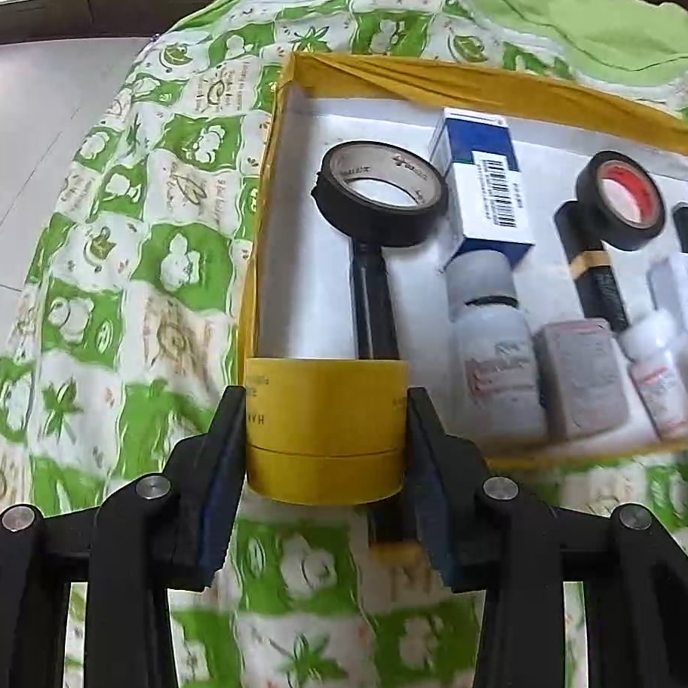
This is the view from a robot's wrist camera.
i need the depth for the yellow cylinder located at <324, 422>
A) 2.5 inches B) 5.3 inches C) 1.7 inches D) 3.7 inches
D) 3.7 inches
i need the depth for the white bottle located at <496, 361>
A) 10.9 inches B) 32.9 inches C) 18.9 inches D) 6.3 inches
D) 6.3 inches
i need the depth for the blue-white box located at <474, 160>
A) 7.8 inches B) 4.2 inches
A) 7.8 inches
3 inches wide hole, the yellow cylinder located at <324, 422> pass or not
A) Yes B) No
A) Yes
Judging from the image, how far is the white bottle located at <496, 361> from the blue-white box located at <474, 160>?
A) 1.8 inches B) 3.7 inches C) 14.8 inches D) 7.4 inches
B) 3.7 inches
